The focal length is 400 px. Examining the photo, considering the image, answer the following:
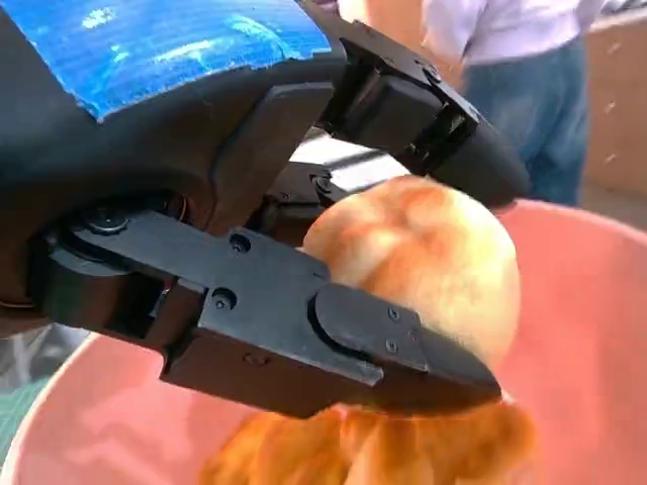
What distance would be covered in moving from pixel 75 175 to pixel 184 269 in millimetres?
20

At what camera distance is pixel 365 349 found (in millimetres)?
72

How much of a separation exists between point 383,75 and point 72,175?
0.268ft

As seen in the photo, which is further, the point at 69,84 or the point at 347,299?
the point at 347,299

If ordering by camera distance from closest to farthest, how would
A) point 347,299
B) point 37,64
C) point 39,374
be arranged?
point 37,64 → point 347,299 → point 39,374

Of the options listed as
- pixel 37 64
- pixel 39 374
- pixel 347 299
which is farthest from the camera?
pixel 39 374

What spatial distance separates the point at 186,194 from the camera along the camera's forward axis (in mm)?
70

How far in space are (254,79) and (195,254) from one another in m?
0.029

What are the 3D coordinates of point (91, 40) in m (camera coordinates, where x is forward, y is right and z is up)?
(0.053, -0.031, 0.028)

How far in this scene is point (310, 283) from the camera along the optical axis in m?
0.075

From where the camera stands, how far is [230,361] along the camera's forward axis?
0.065 m

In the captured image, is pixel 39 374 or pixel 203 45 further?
pixel 39 374

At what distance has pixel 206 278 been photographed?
0.209 feet

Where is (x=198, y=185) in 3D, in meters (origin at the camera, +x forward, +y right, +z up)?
(0.071, -0.022, 0.011)

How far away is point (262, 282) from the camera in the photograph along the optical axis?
2.72 inches

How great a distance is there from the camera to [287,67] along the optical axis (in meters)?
0.065

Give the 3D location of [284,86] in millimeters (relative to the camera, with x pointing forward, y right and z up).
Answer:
(66, -6, 27)

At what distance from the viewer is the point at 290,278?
0.240 ft

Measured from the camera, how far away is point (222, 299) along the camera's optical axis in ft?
0.213

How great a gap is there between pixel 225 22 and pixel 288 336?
5.1 centimetres

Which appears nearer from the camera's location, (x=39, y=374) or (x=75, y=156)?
(x=75, y=156)

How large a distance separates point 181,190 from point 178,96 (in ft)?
0.057
